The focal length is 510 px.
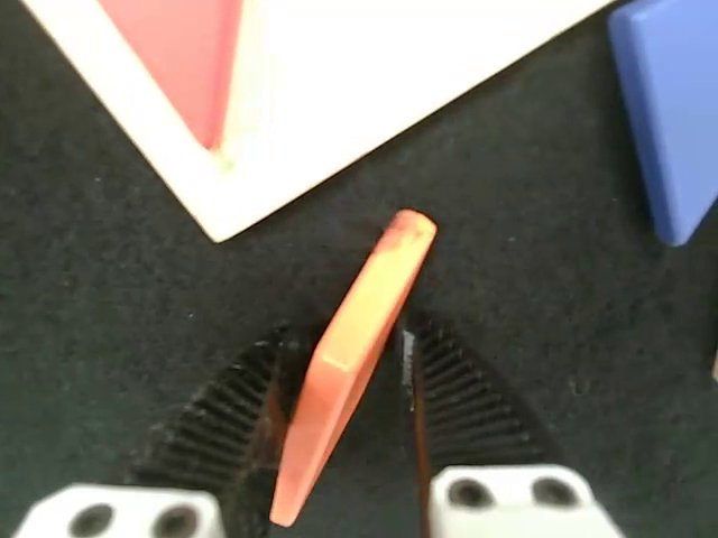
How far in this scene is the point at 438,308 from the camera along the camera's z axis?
118 mm

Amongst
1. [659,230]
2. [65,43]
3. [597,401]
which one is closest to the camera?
[65,43]

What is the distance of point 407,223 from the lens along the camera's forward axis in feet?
0.35

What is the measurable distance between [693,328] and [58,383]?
15.4 centimetres

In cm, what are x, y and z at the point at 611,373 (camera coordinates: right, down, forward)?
(6.5, 2.8, 12.7)

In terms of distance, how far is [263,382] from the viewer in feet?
0.33

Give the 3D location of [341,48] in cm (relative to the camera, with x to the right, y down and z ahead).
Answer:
(-0.2, -3.9, 9.3)

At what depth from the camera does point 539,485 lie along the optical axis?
77 mm

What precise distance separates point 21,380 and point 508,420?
0.11 meters

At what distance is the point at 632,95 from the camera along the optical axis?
93 mm

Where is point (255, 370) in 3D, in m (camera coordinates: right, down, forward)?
(-0.020, 0.022, 0.104)

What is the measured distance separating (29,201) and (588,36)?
0.11 metres

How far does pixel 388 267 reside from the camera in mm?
105

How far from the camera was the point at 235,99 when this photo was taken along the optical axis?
9.5 cm

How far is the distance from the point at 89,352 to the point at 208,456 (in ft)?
0.18

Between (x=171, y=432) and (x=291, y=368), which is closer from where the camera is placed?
(x=171, y=432)

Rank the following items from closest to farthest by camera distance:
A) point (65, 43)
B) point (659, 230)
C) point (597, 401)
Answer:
point (65, 43)
point (659, 230)
point (597, 401)

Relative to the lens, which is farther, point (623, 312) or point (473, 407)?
point (623, 312)

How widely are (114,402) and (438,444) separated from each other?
0.09 metres

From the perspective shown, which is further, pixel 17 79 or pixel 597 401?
pixel 597 401

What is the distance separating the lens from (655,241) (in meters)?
0.11

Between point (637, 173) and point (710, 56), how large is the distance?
0.03 metres

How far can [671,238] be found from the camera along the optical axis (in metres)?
0.10
